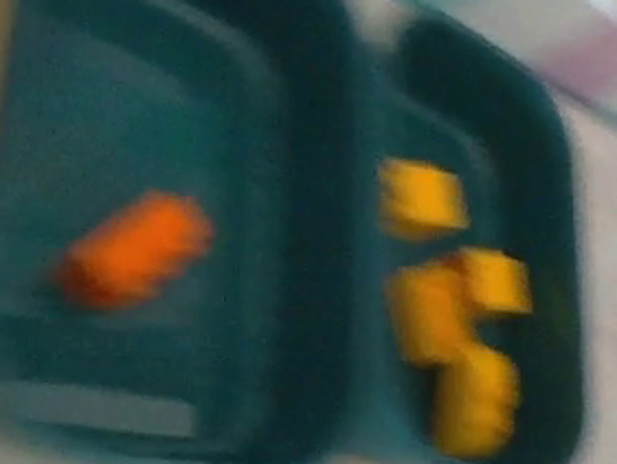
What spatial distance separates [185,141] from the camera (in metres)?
0.425

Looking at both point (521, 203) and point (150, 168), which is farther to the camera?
point (521, 203)

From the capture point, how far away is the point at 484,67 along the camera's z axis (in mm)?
500

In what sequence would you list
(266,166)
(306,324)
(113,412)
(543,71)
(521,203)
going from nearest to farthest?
(113,412)
(306,324)
(266,166)
(521,203)
(543,71)

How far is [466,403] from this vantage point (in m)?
0.448

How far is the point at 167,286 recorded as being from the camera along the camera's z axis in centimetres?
39.4

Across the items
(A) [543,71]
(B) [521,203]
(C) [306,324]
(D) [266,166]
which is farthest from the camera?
(A) [543,71]

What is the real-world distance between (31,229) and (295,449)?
13.7 centimetres

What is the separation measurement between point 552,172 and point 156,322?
0.879 feet

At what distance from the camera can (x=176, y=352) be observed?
386 millimetres

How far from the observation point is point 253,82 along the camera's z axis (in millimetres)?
459

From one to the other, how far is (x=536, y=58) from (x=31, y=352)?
17.85 inches

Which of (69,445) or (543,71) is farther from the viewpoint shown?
(543,71)

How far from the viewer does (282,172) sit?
1.463ft

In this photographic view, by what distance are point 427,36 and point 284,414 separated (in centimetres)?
21.9

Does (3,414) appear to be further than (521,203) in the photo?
No

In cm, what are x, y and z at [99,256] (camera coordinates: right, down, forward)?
(-7.8, 1.0, 34.3)

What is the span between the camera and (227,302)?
41.1 cm

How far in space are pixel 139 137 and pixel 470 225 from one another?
223 millimetres

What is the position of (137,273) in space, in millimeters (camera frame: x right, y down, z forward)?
(-66, 17, 350)

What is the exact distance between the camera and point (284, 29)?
1.453 feet

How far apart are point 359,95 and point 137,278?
0.459 ft

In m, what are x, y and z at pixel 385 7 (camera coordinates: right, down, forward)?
(0.050, -0.141, 0.565)
